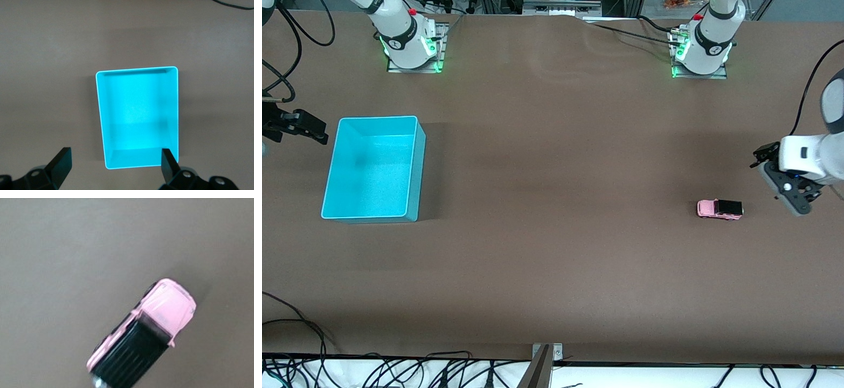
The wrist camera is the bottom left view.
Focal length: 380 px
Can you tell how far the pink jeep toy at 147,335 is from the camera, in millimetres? That's 372 millimetres.
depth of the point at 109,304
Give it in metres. Looks like 0.399 metres.
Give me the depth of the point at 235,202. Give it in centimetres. 38.7 centimetres or so.
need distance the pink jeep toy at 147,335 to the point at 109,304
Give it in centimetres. Best guess: 5.5 centimetres.
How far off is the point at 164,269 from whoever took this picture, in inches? The camera is 15.6 inches from the point at 164,269.
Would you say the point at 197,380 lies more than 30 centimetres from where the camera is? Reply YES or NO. YES
